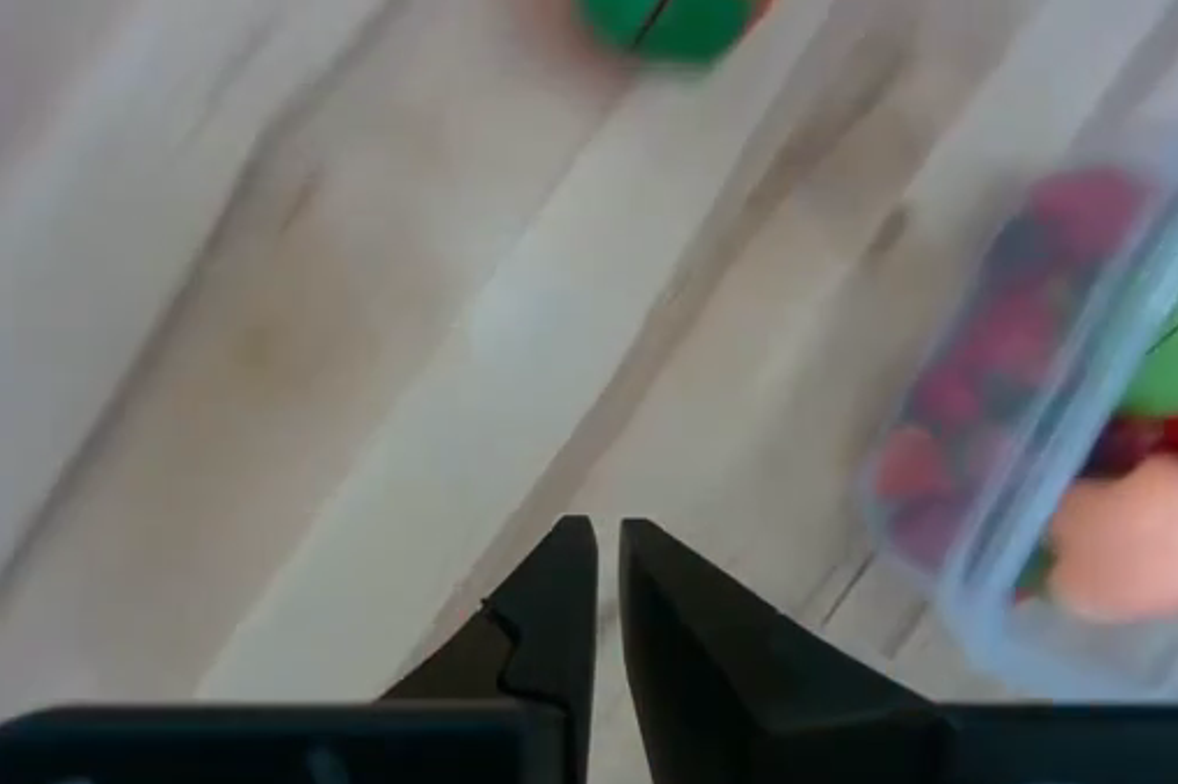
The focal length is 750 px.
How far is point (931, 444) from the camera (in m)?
0.233
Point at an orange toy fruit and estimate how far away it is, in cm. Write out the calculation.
Location: (1139, 527)
Opposite edges: (1133, 471), (1143, 621)
Size in pixels = sqrt((1143 - 1133)**2 + (621 - 471)**2) = 150 px
Real size ~ 4.9 cm
Depth = focal length * real size / size in pixels = 750 * 4.9 / 150 = 24.5 cm
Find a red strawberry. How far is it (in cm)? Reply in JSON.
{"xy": [912, 476], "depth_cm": 23.4}
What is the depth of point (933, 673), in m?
0.305
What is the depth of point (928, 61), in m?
0.222
